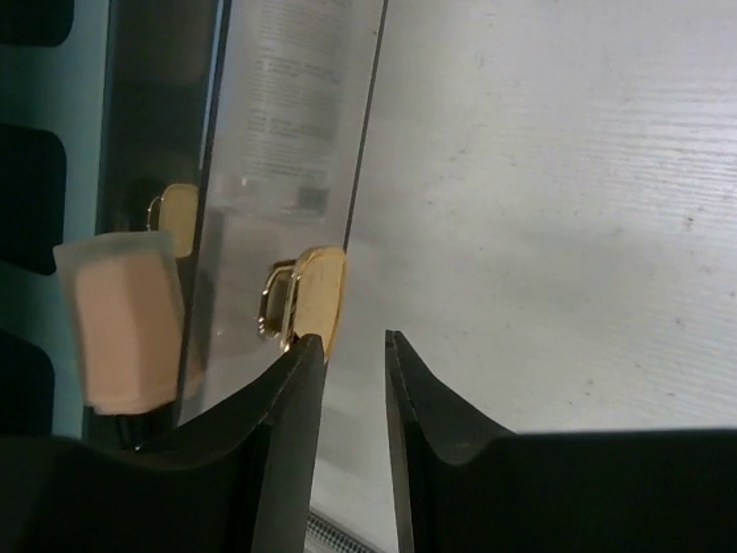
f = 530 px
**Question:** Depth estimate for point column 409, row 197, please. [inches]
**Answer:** 10.3in.

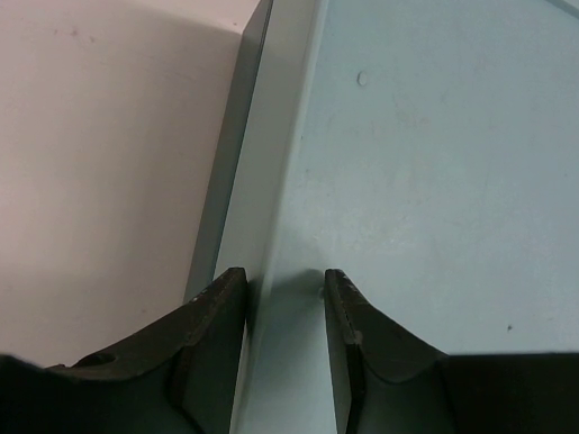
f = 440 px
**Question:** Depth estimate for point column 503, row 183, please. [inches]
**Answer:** 7.2in.

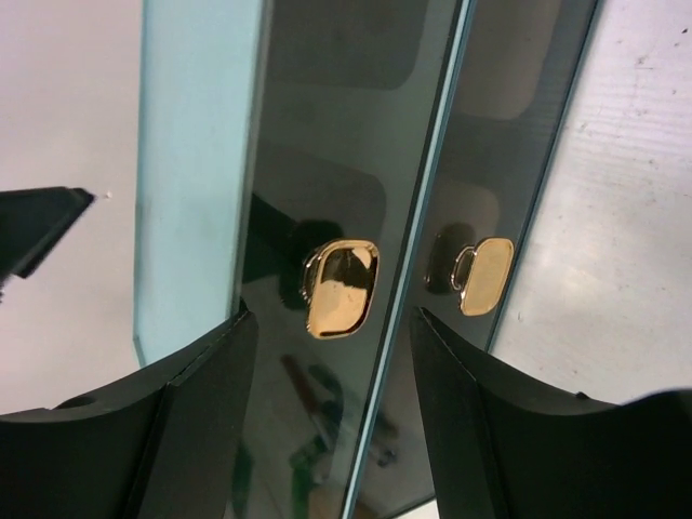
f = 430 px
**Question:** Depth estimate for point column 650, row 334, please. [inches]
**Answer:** 7.1in.

